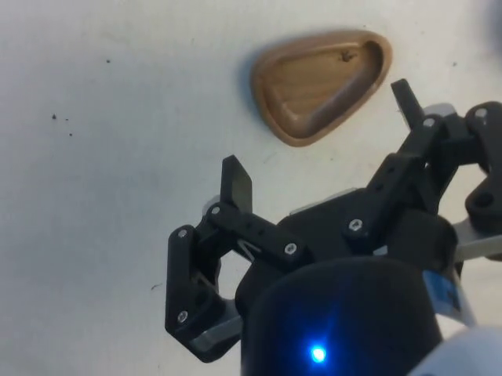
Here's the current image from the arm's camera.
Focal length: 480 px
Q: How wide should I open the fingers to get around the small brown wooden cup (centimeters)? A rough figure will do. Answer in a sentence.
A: Edge to edge, the small brown wooden cup spans 9cm.
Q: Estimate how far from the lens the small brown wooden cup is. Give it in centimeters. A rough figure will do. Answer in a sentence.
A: The z-distance from the camera to the small brown wooden cup is 34cm.
